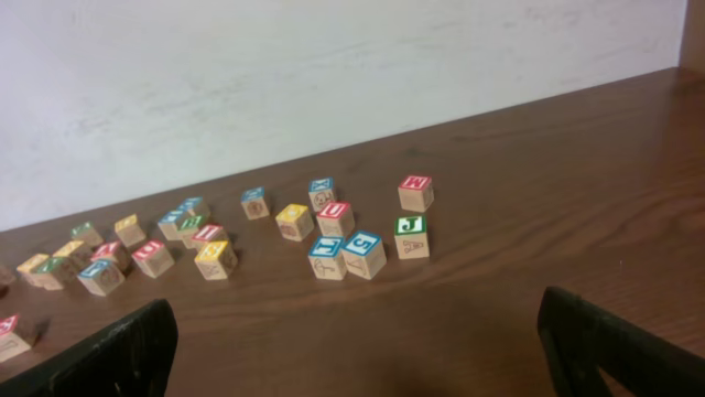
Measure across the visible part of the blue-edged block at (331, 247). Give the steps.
Physical size ≈ 2.9 cm
Edge pixels: (313, 246), (341, 248)
Apparent size = √((341 - 313)² + (248 - 246)²) = 28 px
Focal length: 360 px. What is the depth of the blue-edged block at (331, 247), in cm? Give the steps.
Depth = focal length × physical size / apparent size = 360 × 2.9 / 28 = 37.3 cm
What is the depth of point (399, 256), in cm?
35.5
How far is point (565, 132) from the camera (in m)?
0.489
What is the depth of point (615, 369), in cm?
6.9
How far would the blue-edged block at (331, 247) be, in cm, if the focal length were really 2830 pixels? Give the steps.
Depth = focal length × physical size / apparent size = 2830 × 2.9 / 28 = 293.1 cm
